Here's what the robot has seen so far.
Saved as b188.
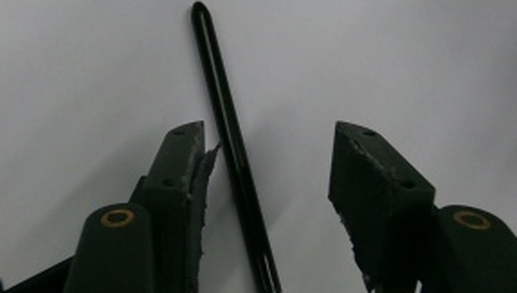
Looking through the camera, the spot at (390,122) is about 15 cm away.
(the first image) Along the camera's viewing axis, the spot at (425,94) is 16 cm out.
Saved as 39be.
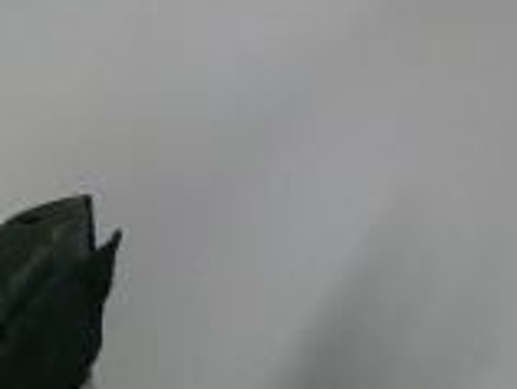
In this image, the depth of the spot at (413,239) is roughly 19 cm.
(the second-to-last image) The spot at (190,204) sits 8 cm from the camera.
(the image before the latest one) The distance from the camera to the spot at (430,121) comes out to 15 cm.
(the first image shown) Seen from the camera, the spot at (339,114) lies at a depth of 15 cm.
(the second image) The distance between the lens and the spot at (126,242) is 19 cm.
